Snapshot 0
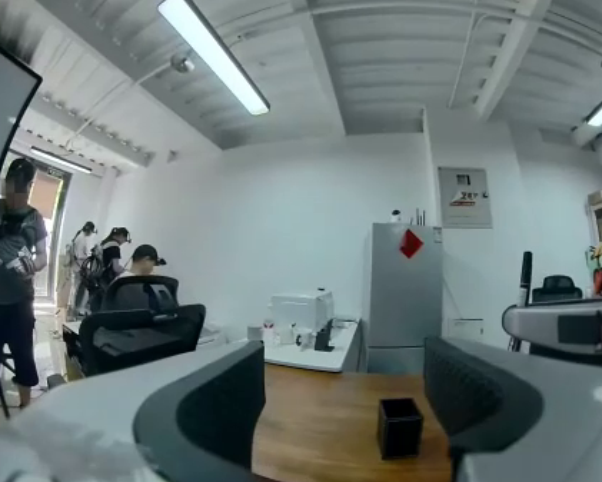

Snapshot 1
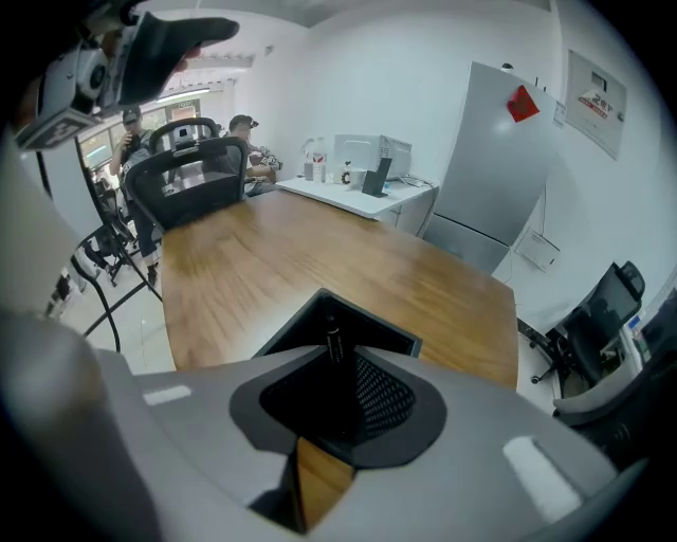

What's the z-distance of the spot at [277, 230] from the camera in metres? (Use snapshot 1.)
The camera is 0.42m from the spot at [277, 230].
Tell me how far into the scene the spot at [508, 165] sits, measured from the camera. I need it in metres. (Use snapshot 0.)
The spot at [508, 165] sits about 1.33m away.
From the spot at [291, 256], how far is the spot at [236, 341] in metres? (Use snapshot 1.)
My estimate is 0.20m.
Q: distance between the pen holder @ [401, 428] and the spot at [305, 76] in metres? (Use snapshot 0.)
Somewhere around 2.30m.
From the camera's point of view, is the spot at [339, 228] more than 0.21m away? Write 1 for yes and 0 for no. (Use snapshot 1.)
1
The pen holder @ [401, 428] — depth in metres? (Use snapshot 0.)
0.34m from the camera.
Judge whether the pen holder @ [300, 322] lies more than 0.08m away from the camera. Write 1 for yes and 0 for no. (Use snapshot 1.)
1
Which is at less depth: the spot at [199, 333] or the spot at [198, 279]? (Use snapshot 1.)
Should be the spot at [199, 333].
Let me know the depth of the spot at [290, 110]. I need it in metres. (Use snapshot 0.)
It's 2.13m away.
